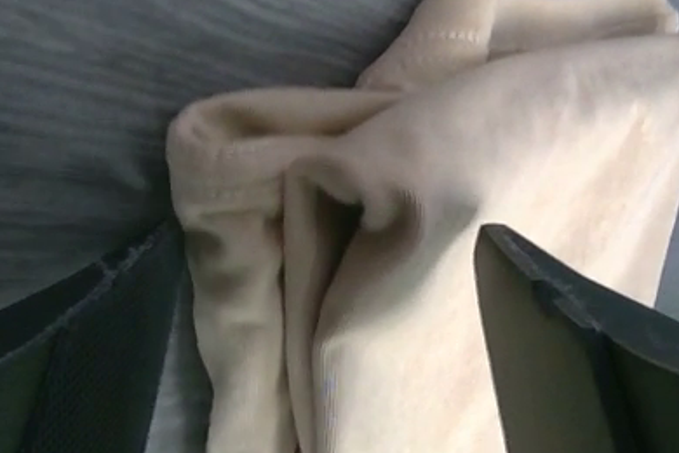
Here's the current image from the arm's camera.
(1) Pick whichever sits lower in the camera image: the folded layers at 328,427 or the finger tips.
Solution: The folded layers at 328,427
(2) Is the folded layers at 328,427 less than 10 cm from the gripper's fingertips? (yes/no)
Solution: Yes
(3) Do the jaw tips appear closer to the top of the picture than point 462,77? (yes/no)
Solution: No
